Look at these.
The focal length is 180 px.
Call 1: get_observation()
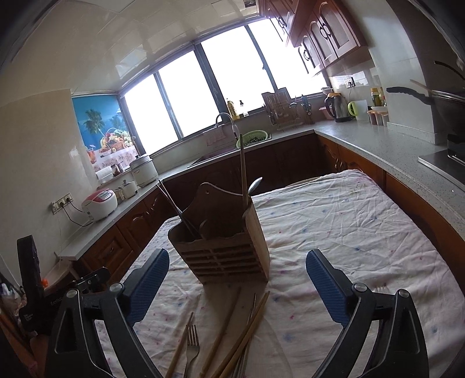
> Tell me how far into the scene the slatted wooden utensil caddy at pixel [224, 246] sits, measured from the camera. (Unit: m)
0.27 m
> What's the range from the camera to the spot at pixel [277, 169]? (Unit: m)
1.41 m
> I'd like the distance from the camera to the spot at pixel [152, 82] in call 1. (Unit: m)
1.88 m
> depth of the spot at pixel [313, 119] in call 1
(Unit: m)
1.51 m
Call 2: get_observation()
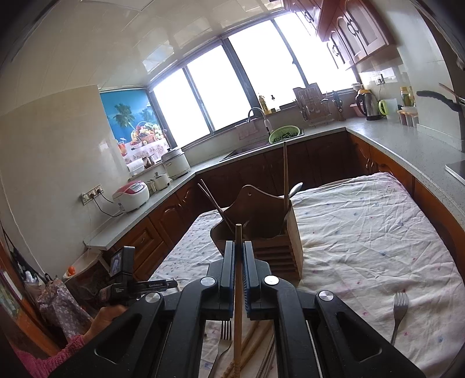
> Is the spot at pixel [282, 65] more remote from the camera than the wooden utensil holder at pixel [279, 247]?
yes
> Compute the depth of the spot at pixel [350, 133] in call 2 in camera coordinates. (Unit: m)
1.01 m
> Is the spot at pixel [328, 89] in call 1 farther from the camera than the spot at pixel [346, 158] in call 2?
yes
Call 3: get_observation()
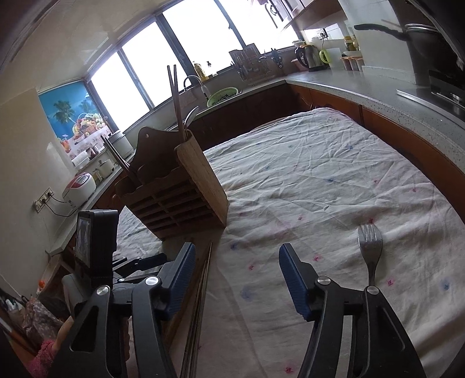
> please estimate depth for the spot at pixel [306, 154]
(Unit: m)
0.32 m
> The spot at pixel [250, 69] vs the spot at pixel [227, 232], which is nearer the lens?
the spot at pixel [227, 232]
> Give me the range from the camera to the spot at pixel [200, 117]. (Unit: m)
1.28 m
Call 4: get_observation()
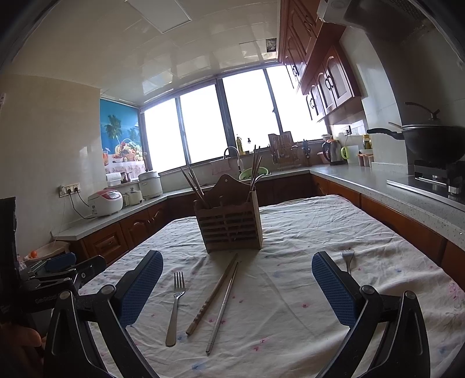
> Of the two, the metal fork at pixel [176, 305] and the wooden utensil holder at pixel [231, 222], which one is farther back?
the wooden utensil holder
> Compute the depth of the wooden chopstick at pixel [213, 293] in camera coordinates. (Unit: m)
0.27 m
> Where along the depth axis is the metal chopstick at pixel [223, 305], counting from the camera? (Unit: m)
0.24 m
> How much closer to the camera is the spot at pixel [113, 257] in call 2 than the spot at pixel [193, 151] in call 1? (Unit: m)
1.74 m
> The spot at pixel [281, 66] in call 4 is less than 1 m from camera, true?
no
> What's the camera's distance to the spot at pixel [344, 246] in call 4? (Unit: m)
0.31 m
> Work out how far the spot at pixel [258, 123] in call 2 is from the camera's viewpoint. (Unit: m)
1.82 m
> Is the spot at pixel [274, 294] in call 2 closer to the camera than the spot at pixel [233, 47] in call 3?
yes
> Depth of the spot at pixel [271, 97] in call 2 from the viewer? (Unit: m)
1.68 m
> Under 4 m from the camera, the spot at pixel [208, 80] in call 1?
yes
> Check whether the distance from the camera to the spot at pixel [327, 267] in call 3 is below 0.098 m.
no
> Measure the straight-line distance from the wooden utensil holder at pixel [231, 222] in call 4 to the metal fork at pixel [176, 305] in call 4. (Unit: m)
0.22 m
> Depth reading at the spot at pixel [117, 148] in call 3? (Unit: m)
1.46 m
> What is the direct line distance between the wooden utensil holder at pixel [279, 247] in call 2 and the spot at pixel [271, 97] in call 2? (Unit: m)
1.86 m
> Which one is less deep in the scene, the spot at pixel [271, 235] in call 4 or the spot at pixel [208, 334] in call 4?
the spot at pixel [208, 334] in call 4
